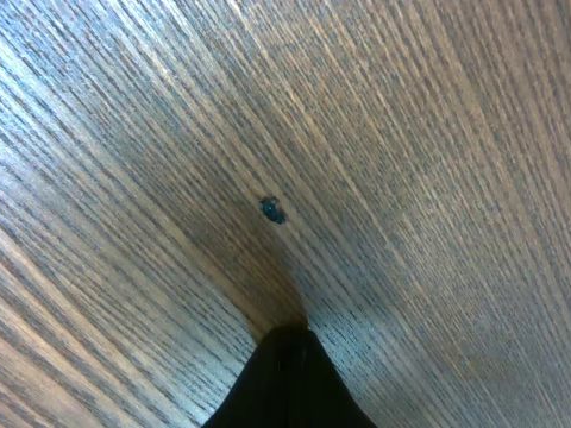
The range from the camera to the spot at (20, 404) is 3.7 inches.
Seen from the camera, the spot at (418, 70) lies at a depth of 3.1 inches.
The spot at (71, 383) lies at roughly 3.6 inches from the camera.
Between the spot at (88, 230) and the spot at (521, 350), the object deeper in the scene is the spot at (521, 350).
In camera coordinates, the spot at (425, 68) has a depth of 3.1 inches.
